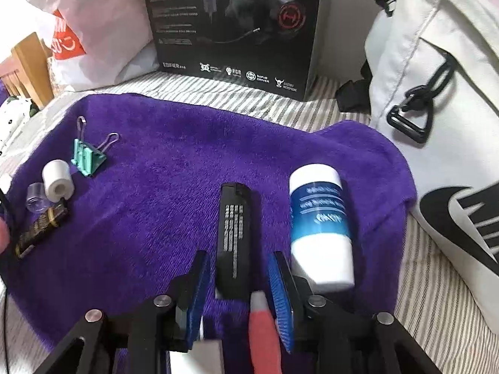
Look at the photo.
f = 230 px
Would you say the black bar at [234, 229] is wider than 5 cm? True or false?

False

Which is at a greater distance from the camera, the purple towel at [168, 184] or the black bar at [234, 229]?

purple towel

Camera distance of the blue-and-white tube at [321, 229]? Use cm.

11.7

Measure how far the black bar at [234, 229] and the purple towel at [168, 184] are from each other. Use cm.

7.0

